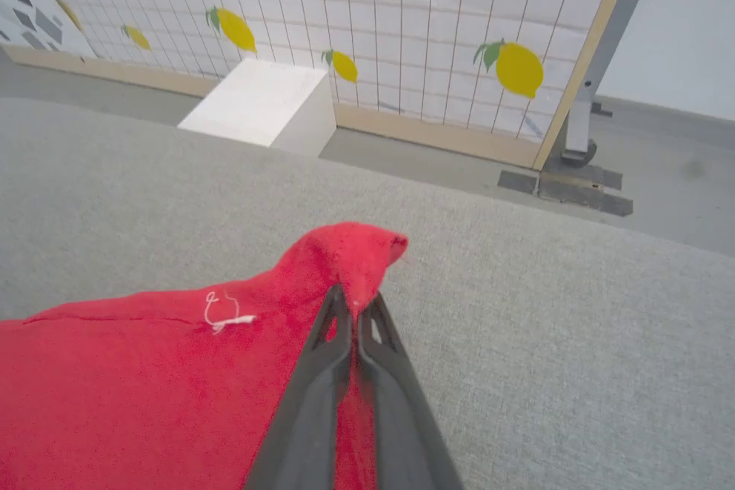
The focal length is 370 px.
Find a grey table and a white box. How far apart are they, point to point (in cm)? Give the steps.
Grey table: pixel (606, 351), depth: about 20.9 cm
White box: pixel (258, 98), depth: about 75.3 cm
Offset across the image: about 50.2 cm
Depth offset = 75.3 - 20.9 = 54.4 cm
Total distance = sqrt(offset across the image^2 + depth offset^2) = sqrt(50.2^2 + 54.4^2) = 74.0 cm
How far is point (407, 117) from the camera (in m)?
0.79
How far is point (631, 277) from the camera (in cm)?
23.8
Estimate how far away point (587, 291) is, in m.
0.23
